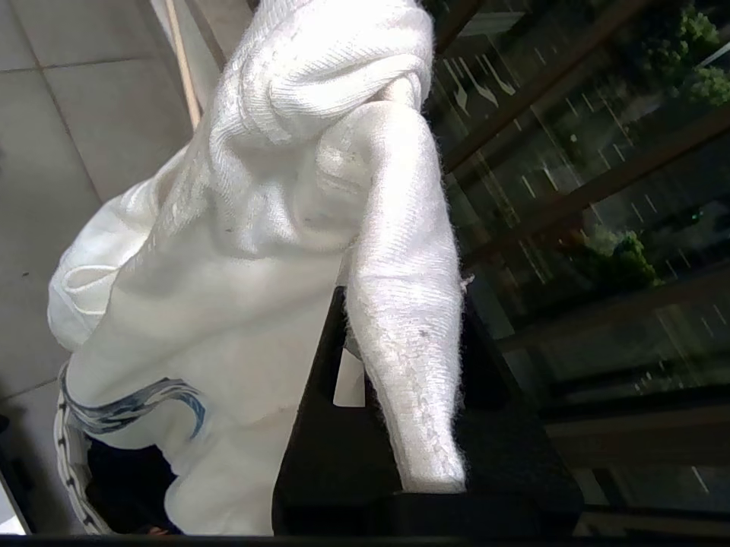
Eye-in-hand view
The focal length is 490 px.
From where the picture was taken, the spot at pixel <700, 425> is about 50.1 cm away.
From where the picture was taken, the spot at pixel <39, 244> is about 82.3 cm away.
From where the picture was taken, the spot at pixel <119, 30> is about 106.4 cm away.
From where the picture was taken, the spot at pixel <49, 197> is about 86.3 cm away.
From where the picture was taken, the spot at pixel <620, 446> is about 58.8 cm away.
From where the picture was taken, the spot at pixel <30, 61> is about 94.6 cm away.
